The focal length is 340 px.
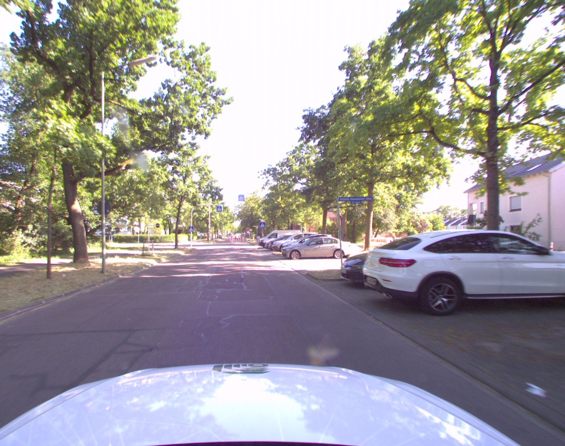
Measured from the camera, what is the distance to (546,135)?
49.0 ft

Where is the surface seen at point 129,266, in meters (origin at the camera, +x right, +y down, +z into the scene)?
(-7.28, 2.04, 15.18)

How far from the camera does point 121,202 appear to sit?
105 feet

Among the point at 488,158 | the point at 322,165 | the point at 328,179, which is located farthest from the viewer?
the point at 328,179

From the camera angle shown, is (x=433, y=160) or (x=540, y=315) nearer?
(x=540, y=315)

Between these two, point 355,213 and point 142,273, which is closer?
point 142,273

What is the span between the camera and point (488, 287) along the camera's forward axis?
710 cm

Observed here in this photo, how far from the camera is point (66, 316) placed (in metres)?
6.24

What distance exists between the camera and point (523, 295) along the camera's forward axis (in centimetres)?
713

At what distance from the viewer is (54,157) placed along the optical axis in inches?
430

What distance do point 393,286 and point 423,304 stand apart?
0.62m

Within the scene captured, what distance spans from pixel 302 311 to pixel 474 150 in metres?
10.8

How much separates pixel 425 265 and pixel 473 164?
12.1 metres

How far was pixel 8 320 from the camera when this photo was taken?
237 inches

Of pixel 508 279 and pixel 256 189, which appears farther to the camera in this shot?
pixel 256 189

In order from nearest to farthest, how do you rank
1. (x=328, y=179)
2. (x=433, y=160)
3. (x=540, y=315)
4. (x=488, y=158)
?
(x=540, y=315) < (x=488, y=158) < (x=433, y=160) < (x=328, y=179)

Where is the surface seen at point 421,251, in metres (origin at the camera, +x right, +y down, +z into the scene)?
(2.64, 0.57, 7.08)

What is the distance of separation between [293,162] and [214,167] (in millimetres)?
8374

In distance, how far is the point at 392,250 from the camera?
7243mm

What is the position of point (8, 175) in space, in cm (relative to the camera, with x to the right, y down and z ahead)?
(-1985, -338, 2218)

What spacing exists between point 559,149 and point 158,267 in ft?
60.2

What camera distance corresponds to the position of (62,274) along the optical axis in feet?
37.5

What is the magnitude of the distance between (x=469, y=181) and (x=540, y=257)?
364 inches
